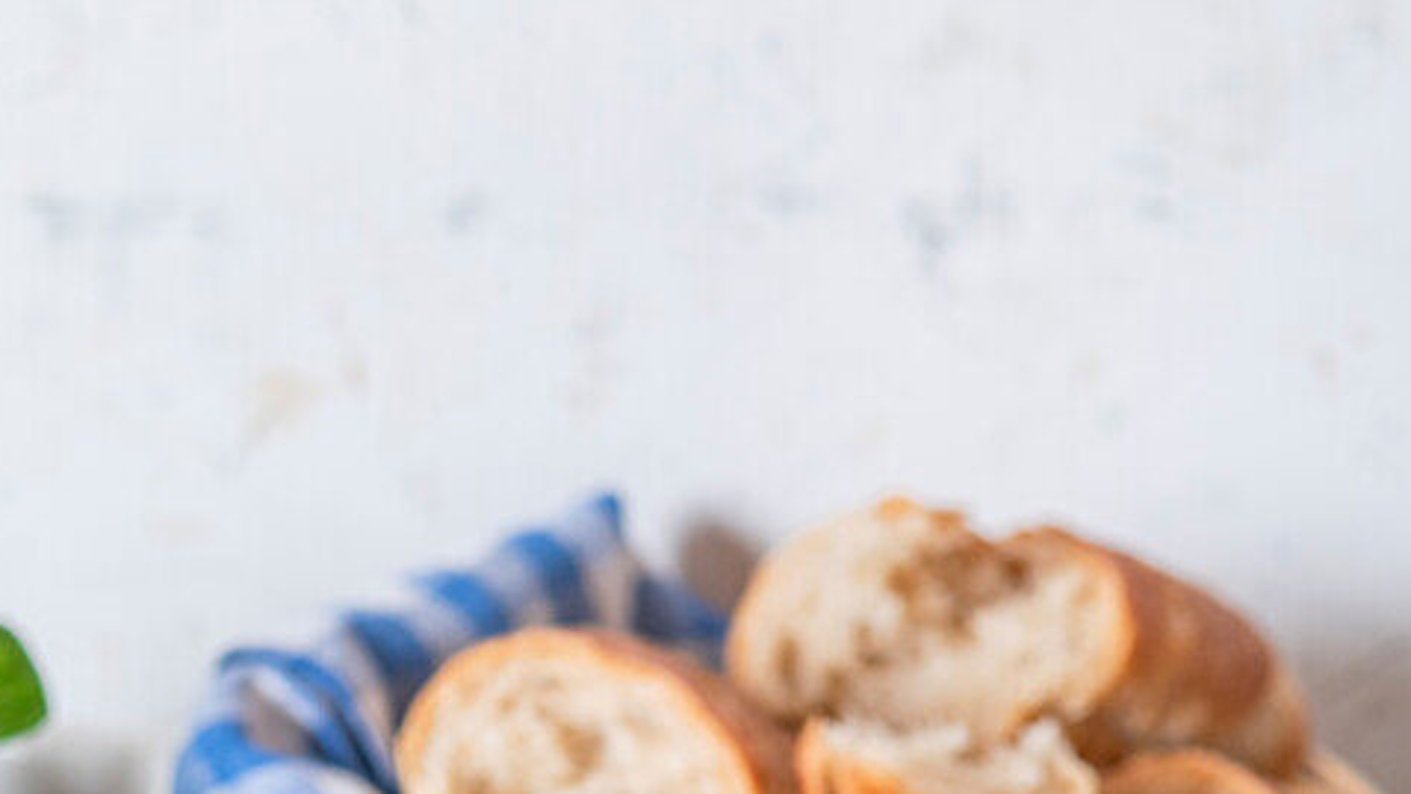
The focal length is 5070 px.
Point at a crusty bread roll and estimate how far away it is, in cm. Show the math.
Pixel: (1002, 636)
Edges: (742, 597), (1294, 689)
Size in pixels = sqrt((1294 - 742)^2 + (689 - 597)^2) = 560 px
Real size: about 13.7 cm
Distance = focal length * real size / size in pixels = 5070 * 13.7 / 560 = 124.0 cm
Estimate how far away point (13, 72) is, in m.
1.341
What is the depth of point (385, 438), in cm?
138.9
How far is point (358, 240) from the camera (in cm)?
136.7
